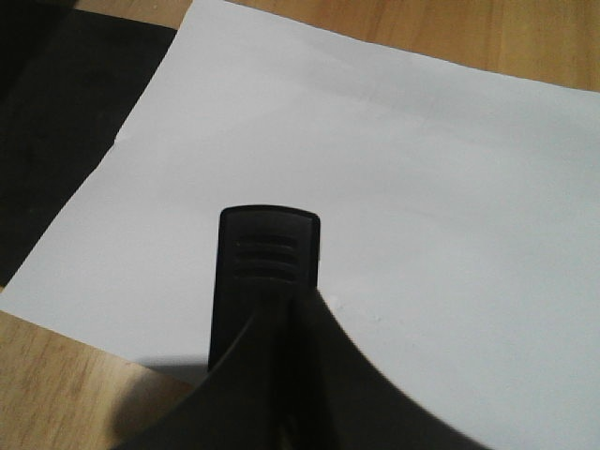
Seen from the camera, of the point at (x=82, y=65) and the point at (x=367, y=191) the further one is the point at (x=82, y=65).
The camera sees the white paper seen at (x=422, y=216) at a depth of 9 in.
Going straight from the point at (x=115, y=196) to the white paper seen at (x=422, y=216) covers 6 in.
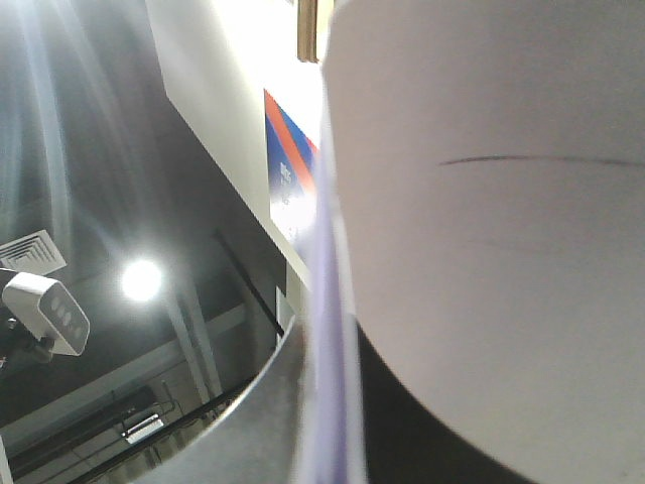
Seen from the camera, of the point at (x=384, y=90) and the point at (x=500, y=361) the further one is the point at (x=500, y=361).
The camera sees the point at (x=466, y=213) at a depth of 6 in.
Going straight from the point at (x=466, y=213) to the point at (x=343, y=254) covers 2 in.
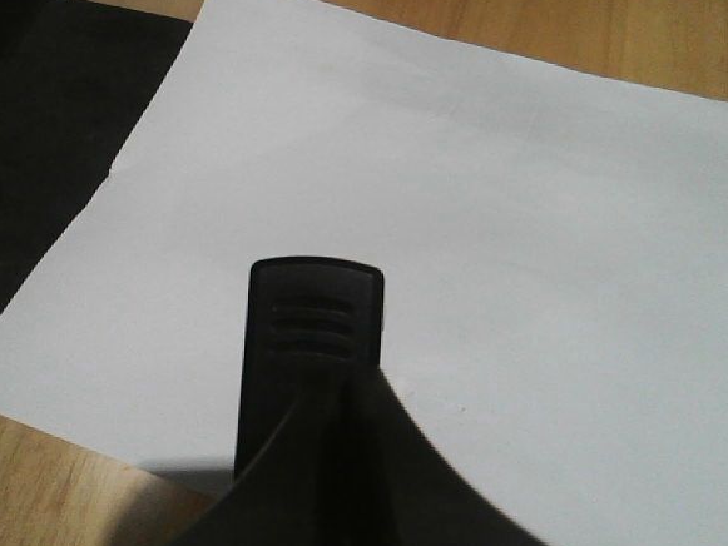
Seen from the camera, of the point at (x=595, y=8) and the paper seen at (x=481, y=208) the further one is the point at (x=595, y=8).
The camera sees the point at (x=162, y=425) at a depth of 9 in.
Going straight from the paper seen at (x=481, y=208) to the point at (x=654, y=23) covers 5 in.
